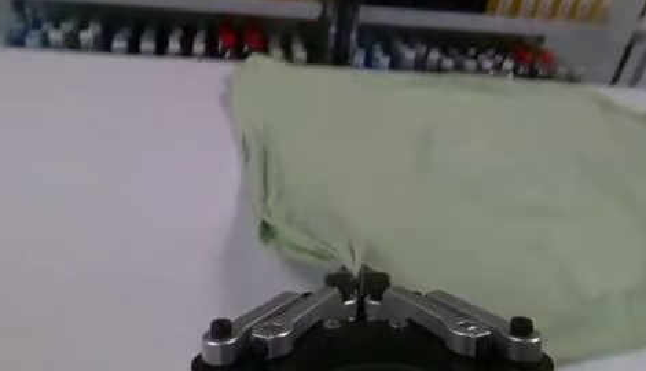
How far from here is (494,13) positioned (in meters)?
1.38

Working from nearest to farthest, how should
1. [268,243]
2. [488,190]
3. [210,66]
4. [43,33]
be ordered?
1. [268,243]
2. [488,190]
3. [210,66]
4. [43,33]

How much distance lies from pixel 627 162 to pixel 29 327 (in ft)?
1.88

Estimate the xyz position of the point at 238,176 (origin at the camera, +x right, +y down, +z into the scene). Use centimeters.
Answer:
(-7.3, -0.8, 39.1)

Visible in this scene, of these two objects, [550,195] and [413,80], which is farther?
[413,80]

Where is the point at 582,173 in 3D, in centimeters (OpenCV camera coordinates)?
(27.2, -1.2, 46.9)

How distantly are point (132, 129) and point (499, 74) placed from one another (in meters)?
1.34

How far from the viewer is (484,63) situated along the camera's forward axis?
1.47 m

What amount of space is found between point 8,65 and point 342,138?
390mm

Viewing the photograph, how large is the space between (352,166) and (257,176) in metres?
0.09

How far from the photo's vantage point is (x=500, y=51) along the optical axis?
157.5cm

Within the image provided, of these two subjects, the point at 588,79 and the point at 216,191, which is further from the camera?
the point at 588,79

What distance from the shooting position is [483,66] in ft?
4.83

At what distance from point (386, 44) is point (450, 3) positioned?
9.66 inches

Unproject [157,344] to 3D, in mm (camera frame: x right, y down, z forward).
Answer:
(-91, 87, 252)

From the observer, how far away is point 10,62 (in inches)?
20.38

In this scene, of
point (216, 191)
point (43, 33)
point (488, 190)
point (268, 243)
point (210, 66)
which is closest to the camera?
point (268, 243)

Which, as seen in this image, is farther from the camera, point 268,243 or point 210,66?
point 210,66

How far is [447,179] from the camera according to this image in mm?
427

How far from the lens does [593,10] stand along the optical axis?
4.703ft

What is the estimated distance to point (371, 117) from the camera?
1.691ft

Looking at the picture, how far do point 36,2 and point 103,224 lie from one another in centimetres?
140.4

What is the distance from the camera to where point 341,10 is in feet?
3.95
